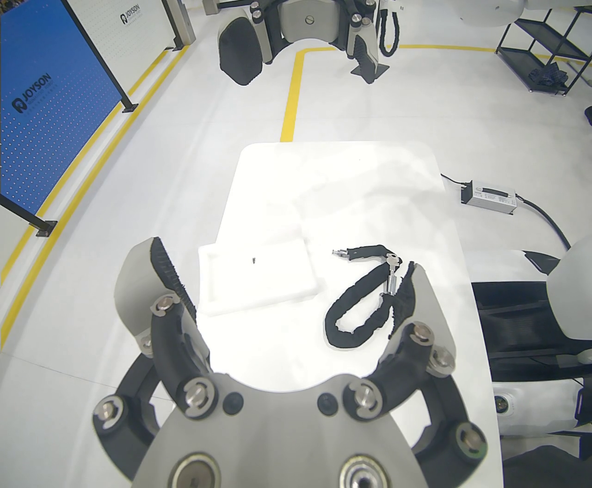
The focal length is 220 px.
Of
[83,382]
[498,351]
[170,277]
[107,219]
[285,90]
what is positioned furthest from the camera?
[285,90]

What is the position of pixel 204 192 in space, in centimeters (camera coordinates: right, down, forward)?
(-55.6, -39.6, 155.8)

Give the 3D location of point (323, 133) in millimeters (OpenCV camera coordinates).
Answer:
(320, -904, 1725)

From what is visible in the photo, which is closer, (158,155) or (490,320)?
(490,320)

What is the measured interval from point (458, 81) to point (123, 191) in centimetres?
301.1

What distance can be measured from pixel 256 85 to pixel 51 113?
1.745m

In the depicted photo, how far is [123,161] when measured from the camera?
185.5cm

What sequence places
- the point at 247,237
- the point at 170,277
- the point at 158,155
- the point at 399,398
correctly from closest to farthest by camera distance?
the point at 399,398 < the point at 170,277 < the point at 247,237 < the point at 158,155

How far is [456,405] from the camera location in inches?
2.68

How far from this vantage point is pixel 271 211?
24.00 inches

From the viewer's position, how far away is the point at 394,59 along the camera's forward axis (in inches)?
83.70

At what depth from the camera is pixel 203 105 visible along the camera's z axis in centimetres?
211.7

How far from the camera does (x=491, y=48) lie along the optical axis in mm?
2062

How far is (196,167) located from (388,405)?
1.896 metres

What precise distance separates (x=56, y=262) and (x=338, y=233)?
75.11 inches

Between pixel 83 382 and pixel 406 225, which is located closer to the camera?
pixel 406 225

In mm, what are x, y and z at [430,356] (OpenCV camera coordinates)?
(53, 39, 76)

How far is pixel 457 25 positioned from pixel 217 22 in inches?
133.35

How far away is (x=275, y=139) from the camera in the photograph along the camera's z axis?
1738mm

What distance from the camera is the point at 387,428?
54 mm

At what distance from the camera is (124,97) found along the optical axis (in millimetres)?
2144

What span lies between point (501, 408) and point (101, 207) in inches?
93.33

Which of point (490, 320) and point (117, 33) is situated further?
point (117, 33)
